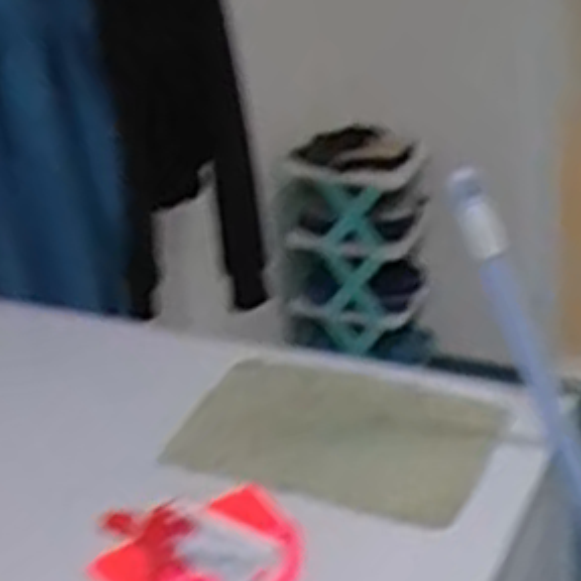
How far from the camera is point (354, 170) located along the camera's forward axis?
2.37m

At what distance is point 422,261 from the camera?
2.44 meters

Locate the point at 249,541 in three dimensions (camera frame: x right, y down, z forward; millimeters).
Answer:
(-25, 147, 699)

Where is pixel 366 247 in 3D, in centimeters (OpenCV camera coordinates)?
(15.5, -9.0, 240.4)

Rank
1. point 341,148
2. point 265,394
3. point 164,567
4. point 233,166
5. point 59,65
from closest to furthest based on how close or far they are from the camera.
point 164,567 → point 265,394 → point 59,65 → point 233,166 → point 341,148

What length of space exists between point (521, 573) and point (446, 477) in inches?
4.40

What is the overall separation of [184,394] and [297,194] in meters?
0.96

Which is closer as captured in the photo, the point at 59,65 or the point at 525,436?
the point at 525,436

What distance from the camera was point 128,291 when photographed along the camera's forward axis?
5.967 ft

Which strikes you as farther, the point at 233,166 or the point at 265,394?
the point at 233,166

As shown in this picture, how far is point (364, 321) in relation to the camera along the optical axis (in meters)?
2.45

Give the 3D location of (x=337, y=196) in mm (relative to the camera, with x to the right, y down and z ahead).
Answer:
(96, -190, 2351)

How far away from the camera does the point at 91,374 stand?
1.45m

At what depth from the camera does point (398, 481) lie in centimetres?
109.0

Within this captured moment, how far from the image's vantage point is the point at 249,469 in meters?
1.10

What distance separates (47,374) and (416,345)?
1194 mm

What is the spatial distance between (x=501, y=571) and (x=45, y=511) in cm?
63.9

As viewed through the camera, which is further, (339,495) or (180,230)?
(180,230)

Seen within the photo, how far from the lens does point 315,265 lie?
240.1cm

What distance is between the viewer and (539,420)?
3.617ft

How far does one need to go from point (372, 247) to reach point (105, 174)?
31.87 inches

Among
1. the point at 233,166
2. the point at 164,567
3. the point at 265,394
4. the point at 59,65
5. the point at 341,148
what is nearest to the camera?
the point at 164,567

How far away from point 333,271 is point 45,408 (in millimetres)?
1062
